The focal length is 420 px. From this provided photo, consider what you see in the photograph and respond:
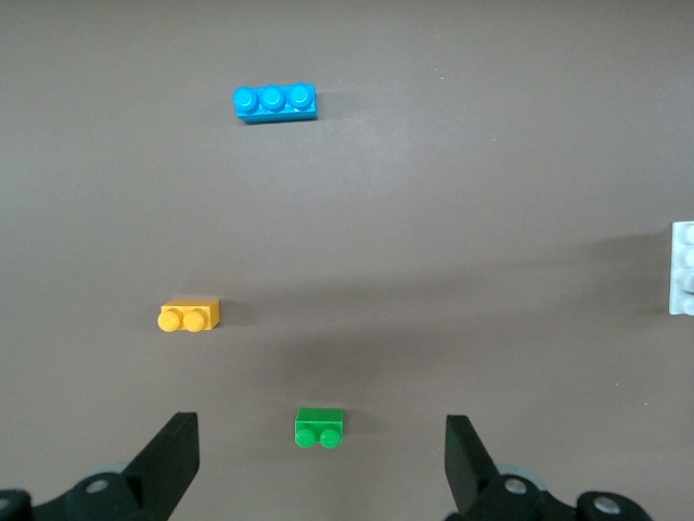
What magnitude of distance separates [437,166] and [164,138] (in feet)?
1.155

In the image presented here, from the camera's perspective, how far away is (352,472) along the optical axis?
61.2cm

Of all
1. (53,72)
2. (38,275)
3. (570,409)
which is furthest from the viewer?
(570,409)

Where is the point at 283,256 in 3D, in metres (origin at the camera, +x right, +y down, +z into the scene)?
(-0.089, -0.011, 0.560)

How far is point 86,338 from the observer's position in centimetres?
57.5

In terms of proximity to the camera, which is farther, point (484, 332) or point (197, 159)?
point (484, 332)

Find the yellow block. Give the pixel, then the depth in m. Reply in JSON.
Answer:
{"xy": [190, 315], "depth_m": 0.519}

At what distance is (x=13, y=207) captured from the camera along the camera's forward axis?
0.545 meters

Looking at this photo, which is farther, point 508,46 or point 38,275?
point 38,275

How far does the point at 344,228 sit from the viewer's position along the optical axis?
21.84 inches

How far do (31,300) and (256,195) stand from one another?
0.340 metres

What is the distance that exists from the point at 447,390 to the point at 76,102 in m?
0.619

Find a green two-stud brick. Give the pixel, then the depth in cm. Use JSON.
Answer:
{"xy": [320, 427], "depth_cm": 55.3}

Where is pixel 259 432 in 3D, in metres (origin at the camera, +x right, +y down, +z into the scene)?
(-0.130, 0.240, 0.600)

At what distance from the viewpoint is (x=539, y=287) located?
57.0 cm

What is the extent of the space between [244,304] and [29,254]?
0.292 m

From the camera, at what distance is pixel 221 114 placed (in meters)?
0.530

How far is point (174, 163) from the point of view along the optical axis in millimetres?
539

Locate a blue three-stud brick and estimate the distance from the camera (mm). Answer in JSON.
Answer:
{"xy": [277, 103], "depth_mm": 483}

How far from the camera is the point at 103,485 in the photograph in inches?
4.15
